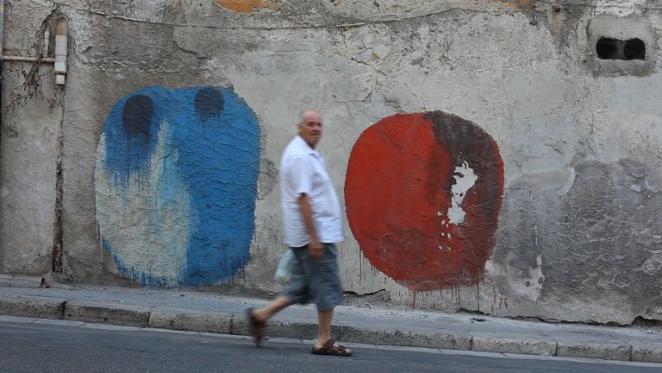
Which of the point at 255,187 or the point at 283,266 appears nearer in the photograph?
the point at 283,266

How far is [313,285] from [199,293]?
272 cm

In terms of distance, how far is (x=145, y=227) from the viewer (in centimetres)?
799

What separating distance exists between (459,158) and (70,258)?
4.14 metres

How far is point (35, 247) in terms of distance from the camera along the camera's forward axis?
26.3ft

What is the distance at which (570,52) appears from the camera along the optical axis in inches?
313

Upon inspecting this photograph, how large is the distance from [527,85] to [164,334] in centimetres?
434

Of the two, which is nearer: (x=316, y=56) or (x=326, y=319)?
(x=326, y=319)

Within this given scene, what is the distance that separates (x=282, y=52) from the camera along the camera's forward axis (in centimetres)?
803

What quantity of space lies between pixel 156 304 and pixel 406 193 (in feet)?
8.86

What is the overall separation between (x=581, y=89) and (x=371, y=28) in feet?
7.31

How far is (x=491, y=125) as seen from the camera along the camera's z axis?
7.95m

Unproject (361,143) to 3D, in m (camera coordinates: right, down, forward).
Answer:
(0.31, -0.44, 7.99)

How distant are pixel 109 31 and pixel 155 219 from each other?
200cm

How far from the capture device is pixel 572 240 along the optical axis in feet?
25.8

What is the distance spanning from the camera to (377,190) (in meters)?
7.96

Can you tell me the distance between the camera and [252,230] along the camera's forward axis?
26.2ft

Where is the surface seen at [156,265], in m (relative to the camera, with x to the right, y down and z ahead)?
(-1.79, 0.81, 8.00)

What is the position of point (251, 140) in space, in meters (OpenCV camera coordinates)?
(-0.82, -0.47, 8.00)

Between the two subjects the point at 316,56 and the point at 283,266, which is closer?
the point at 283,266

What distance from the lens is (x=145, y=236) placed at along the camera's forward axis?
7992 millimetres
